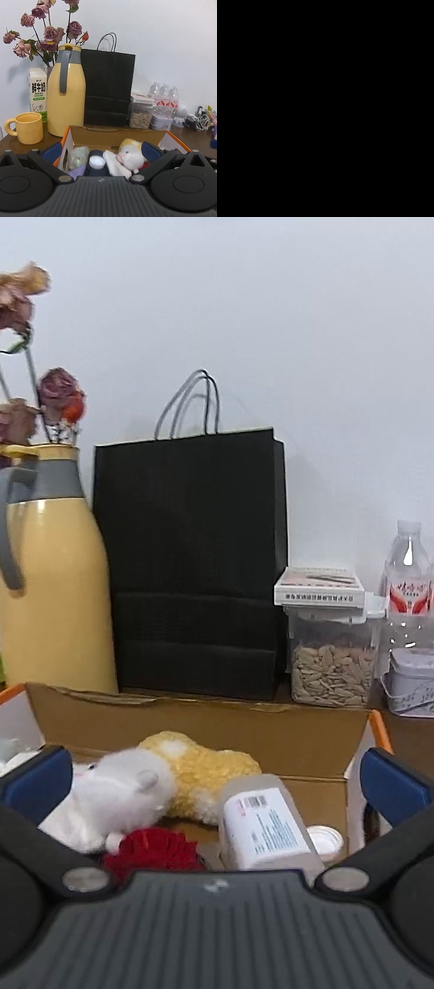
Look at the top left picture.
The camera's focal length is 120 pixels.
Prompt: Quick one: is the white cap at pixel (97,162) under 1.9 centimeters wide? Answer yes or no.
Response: no

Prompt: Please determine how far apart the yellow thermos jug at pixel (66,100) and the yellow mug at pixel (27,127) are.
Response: 15 centimeters

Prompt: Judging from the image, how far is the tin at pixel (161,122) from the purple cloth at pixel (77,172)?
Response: 47 centimeters

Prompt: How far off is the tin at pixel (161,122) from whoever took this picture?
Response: 55 centimeters

